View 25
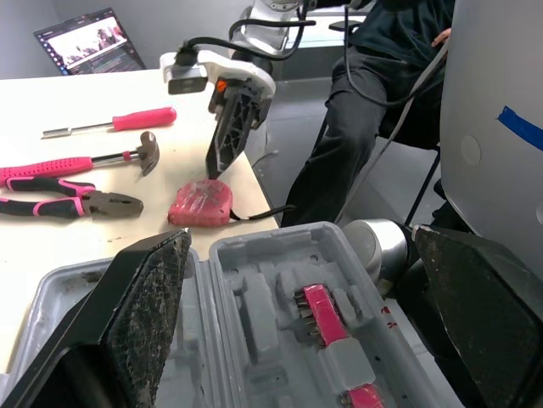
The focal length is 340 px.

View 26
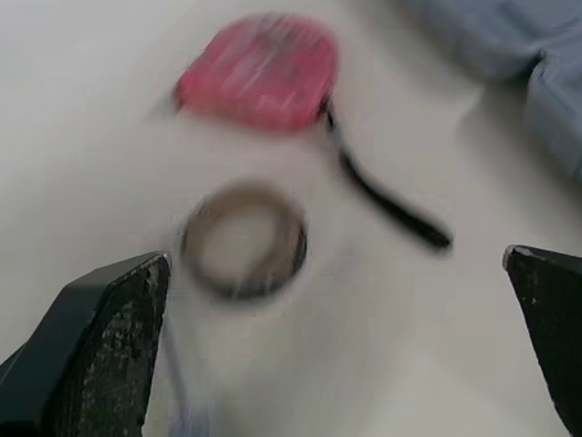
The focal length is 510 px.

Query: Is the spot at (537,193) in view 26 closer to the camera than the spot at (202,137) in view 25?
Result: Yep.
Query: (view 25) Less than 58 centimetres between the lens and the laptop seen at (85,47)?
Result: Nope.
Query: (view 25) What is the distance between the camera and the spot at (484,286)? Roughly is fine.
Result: 7 centimetres.
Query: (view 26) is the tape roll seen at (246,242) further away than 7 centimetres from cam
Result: Yep.
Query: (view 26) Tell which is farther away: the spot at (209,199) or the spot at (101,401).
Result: The spot at (209,199).
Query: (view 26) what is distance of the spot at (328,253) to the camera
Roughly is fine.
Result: 16 centimetres.
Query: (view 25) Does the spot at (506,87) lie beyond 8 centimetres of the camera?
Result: Yep.
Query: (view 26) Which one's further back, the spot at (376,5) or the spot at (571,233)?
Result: The spot at (376,5).
